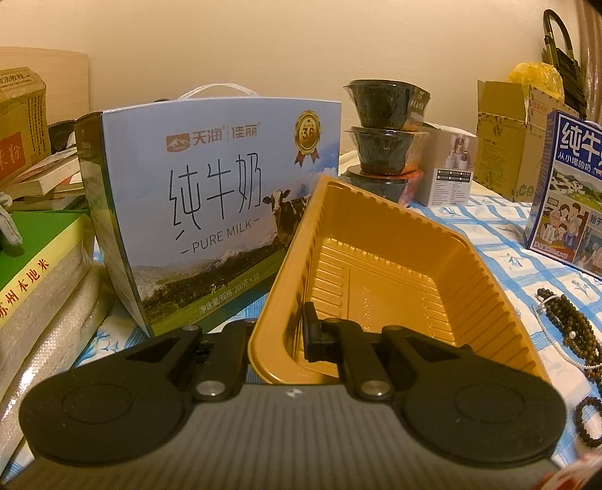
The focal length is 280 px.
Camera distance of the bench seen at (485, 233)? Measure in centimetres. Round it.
Approx. 46 centimetres.
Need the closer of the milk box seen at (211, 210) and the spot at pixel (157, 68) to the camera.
The milk box seen at (211, 210).
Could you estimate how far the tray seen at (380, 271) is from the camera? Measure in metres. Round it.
Approx. 0.31 metres.
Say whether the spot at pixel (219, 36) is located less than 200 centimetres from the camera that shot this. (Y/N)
Y.
